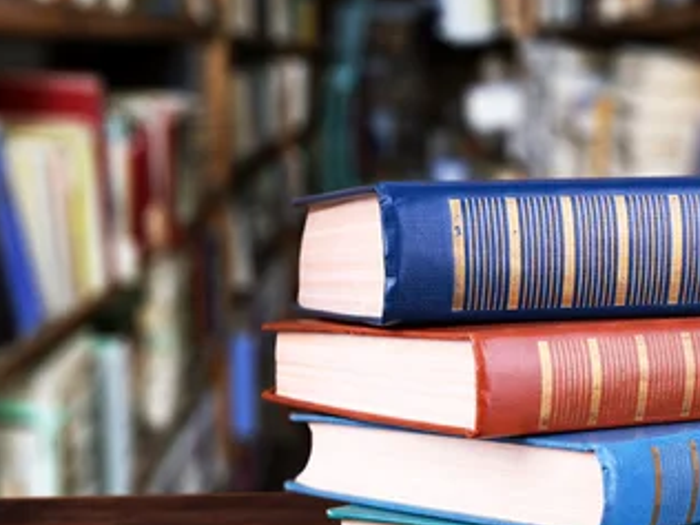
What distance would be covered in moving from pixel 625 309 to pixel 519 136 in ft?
12.7

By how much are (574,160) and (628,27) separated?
36 centimetres

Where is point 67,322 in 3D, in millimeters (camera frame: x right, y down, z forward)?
(-408, 87, 2111)

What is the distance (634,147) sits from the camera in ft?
7.81

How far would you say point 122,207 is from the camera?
246 centimetres

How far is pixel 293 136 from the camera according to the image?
6730 millimetres

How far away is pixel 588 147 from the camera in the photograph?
289 cm

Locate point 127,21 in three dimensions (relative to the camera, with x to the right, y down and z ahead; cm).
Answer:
(-39, -42, 256)

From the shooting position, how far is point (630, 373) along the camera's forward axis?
54 centimetres

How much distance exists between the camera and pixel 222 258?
4005mm

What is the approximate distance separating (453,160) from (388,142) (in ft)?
6.73

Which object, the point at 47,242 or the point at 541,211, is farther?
the point at 47,242

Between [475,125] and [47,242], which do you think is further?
[475,125]

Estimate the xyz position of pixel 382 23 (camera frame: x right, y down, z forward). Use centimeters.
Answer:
(17, -131, 808)

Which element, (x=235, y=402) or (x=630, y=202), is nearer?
(x=630, y=202)

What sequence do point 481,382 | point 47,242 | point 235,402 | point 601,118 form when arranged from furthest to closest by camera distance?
1. point 235,402
2. point 601,118
3. point 47,242
4. point 481,382

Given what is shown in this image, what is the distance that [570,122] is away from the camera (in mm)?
3167

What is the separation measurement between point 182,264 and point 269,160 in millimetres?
2495

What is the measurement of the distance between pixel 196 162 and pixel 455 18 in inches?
73.5

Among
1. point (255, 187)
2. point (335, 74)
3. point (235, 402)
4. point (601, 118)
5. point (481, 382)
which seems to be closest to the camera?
point (481, 382)

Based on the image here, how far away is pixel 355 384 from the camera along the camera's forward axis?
0.57 metres

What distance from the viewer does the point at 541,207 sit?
546 millimetres

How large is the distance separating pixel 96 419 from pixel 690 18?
1.13 m
